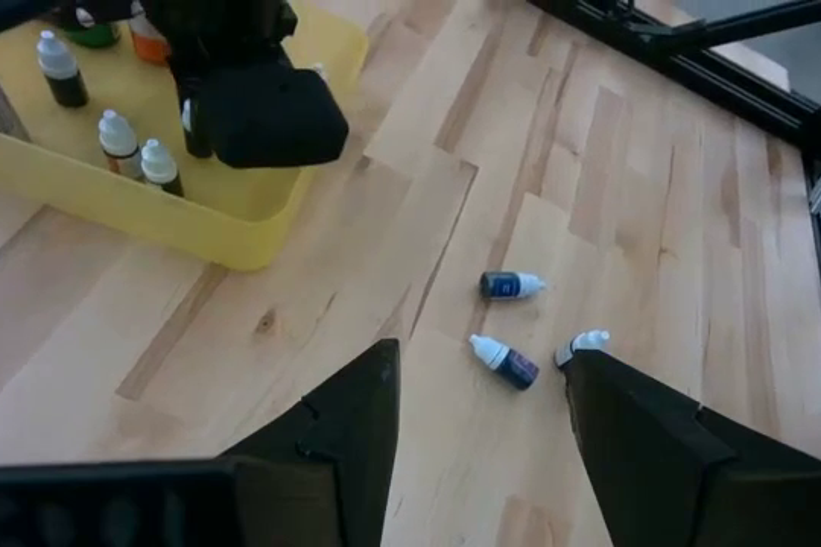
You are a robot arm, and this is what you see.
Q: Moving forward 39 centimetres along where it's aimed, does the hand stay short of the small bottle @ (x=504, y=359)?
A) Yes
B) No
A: B) No
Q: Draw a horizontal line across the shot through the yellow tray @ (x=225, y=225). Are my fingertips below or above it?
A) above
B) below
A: B) below
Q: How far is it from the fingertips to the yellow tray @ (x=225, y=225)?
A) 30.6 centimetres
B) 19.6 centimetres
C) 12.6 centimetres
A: B) 19.6 centimetres
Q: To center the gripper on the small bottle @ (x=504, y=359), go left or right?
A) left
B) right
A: B) right
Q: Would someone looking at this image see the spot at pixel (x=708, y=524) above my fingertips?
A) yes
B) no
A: B) no
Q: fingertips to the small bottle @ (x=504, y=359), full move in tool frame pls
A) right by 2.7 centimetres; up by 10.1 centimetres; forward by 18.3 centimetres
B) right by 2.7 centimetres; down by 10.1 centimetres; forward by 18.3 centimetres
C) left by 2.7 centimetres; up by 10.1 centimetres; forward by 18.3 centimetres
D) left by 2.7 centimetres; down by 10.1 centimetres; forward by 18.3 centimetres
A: B) right by 2.7 centimetres; down by 10.1 centimetres; forward by 18.3 centimetres
